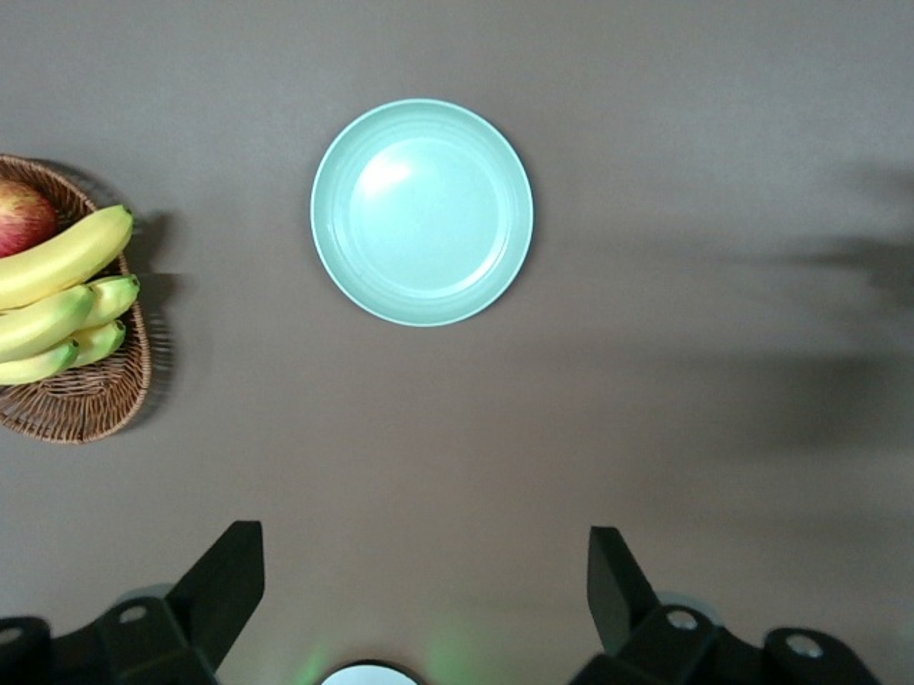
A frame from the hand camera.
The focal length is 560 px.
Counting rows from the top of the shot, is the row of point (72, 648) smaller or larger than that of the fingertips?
larger

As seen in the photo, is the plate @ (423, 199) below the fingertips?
no

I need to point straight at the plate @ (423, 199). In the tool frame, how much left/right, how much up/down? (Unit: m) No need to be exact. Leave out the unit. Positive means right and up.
[-0.03, 0.17]

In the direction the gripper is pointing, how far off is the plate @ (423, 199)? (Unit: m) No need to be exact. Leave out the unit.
0.36

